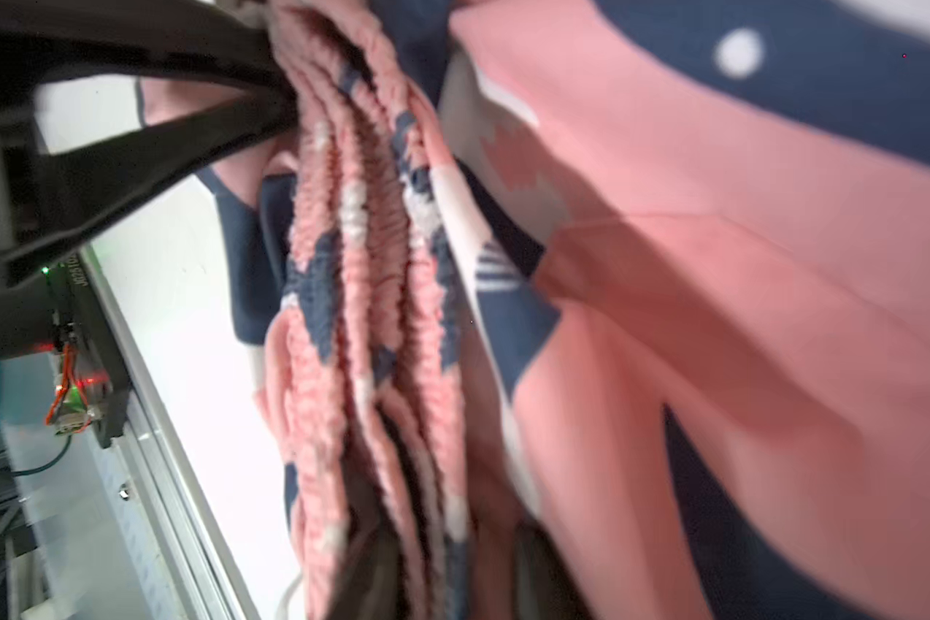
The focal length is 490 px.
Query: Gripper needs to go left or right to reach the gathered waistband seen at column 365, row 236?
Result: left
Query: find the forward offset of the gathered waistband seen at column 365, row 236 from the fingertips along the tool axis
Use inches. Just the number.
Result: 0.8
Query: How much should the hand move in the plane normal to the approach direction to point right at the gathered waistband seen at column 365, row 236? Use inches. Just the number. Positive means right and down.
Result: (-0.6, -2.1)
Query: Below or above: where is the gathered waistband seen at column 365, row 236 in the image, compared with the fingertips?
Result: above
